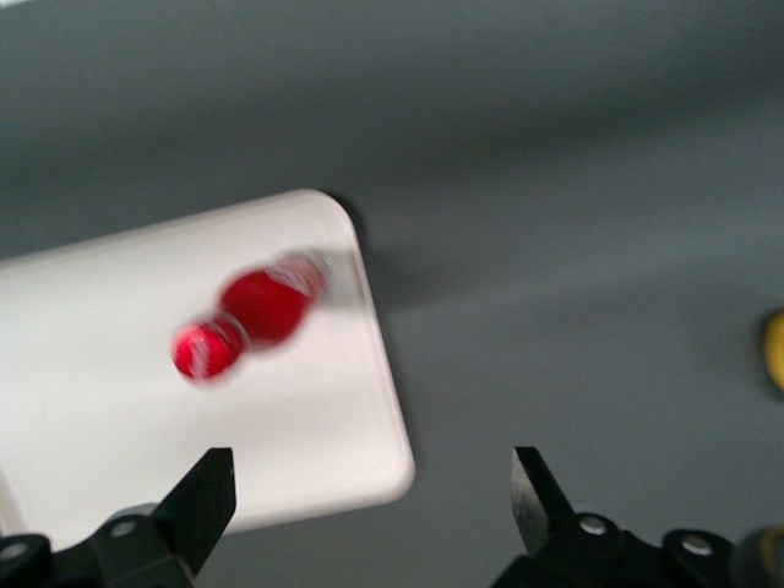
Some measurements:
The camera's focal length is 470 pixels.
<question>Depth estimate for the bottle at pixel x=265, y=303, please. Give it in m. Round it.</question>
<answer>0.25</answer>
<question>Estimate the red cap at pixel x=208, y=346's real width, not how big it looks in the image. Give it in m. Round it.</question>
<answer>0.03</answer>
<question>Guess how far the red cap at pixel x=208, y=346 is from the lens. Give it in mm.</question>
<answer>206</answer>
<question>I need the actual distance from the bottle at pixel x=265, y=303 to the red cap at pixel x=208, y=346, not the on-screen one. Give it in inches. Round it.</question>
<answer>2</answer>
